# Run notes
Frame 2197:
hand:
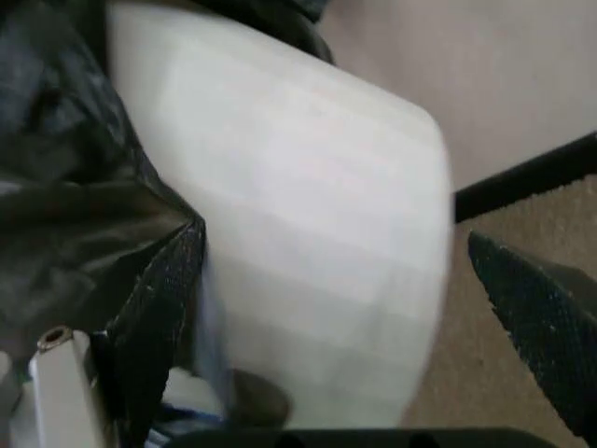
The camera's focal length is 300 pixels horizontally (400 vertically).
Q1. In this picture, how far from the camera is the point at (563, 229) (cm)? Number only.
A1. 42.4

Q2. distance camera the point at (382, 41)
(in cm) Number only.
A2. 41.0

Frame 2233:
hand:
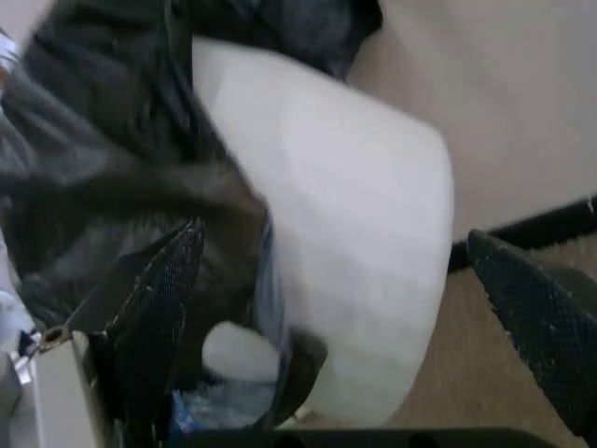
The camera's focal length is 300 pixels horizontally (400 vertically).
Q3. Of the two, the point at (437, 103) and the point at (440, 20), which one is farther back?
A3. point at (437, 103)

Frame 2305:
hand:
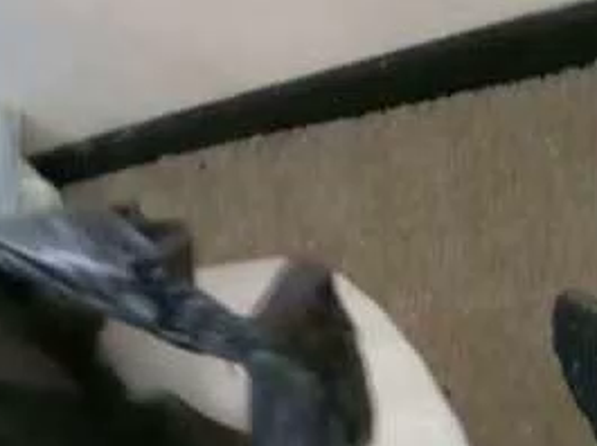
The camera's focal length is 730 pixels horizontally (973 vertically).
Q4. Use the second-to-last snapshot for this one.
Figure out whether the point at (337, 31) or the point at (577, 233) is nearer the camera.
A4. point at (337, 31)

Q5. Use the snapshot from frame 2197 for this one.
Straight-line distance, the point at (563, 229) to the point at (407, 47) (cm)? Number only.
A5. 29.6

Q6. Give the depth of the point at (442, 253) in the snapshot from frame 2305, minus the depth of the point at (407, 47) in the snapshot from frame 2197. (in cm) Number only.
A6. 22.8

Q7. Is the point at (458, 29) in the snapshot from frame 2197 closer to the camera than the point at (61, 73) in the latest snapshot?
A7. Yes.

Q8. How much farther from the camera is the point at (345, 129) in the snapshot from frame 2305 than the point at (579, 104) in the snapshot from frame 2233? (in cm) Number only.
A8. 34.6

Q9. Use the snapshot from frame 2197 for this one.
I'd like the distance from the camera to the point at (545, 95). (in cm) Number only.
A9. 39.2

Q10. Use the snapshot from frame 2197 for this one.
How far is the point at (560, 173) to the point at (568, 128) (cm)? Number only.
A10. 5.5

